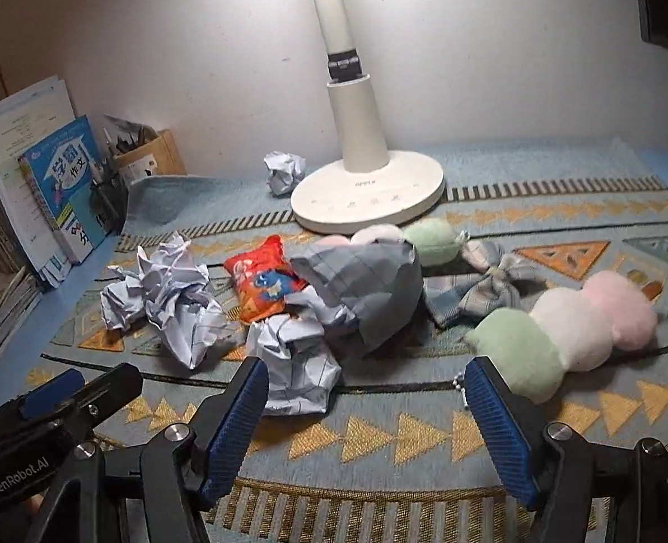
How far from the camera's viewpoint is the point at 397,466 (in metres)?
0.136

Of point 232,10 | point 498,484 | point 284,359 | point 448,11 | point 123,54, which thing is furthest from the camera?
point 123,54

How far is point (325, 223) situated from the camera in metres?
0.287

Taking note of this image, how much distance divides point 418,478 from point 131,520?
162 mm

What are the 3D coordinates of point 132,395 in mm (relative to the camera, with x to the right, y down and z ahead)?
(-99, 59, 140)

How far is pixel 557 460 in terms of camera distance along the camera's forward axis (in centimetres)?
5.8

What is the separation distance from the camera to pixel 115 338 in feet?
0.874

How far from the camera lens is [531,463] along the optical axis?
0.061m

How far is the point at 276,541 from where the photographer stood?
0.119 metres

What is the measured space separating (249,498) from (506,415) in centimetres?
12.9

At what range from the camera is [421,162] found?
1.101ft

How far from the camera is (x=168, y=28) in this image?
335mm

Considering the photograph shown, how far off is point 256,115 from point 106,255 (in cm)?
29.5

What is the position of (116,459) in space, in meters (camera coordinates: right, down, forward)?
(-0.058, 0.048, 0.067)

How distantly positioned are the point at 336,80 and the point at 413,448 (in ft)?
1.025

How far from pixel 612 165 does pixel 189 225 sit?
1.657 ft

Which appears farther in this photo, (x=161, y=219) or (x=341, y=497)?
(x=161, y=219)

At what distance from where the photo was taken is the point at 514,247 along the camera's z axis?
22.7 centimetres

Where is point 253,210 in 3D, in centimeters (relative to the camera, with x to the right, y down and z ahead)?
(-9.1, -6.8, 38.0)

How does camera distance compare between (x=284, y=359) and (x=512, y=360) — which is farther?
(x=284, y=359)

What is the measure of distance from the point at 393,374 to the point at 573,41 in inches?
15.72

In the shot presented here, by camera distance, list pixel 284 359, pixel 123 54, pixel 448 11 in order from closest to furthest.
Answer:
pixel 284 359, pixel 448 11, pixel 123 54

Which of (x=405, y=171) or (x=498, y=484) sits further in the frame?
(x=405, y=171)
